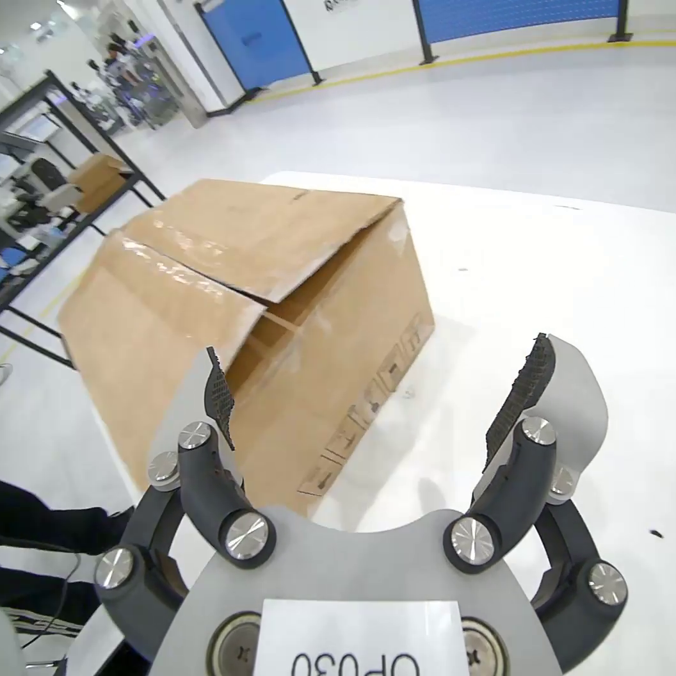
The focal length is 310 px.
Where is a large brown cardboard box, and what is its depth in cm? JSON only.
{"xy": [236, 257], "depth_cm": 22.0}
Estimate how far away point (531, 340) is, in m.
0.296
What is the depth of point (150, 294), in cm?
24.8
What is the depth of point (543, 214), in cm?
37.2
